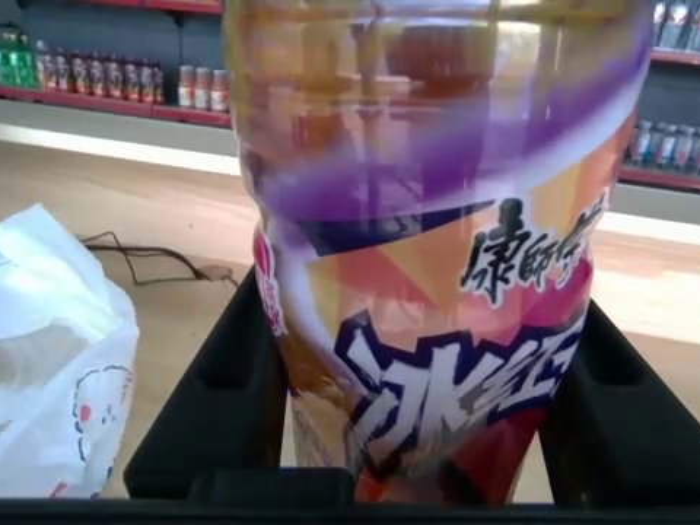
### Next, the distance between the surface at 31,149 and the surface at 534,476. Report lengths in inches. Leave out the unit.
28.4

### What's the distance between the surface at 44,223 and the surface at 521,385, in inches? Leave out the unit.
16.2

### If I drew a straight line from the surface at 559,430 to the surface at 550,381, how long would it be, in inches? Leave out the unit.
0.5

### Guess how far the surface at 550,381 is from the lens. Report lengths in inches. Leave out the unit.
3.2

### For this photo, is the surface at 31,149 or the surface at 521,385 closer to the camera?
surface at 521,385

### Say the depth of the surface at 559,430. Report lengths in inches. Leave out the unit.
3.4

